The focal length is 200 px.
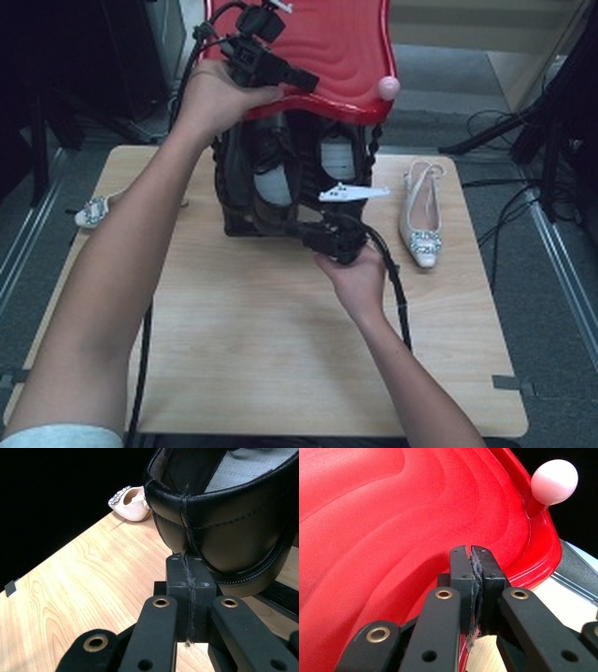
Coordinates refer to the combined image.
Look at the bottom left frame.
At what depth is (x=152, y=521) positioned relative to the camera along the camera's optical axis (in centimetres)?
41.9

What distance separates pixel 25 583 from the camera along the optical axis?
0.45 meters

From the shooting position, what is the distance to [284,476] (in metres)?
0.09

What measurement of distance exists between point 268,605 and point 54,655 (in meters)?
0.29

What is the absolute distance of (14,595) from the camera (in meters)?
0.43

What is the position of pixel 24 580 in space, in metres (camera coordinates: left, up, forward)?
(0.268, -0.043, 0.461)

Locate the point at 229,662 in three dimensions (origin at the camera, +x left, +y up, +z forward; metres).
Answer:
(-0.027, -0.034, 0.065)

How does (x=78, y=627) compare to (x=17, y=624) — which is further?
(x=17, y=624)

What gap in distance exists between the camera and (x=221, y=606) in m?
0.07

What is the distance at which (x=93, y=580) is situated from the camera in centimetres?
36.9

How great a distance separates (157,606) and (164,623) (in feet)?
0.03

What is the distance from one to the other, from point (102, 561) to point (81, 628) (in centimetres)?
13.3

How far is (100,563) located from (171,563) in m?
0.31

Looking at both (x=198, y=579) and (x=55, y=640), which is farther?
(x=55, y=640)

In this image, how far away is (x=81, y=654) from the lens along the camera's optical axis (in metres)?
0.05

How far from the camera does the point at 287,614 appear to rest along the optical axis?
0.20m

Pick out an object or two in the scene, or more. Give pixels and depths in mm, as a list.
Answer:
- black leather shoe [231, 509]: 97 mm

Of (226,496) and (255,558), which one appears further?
(255,558)
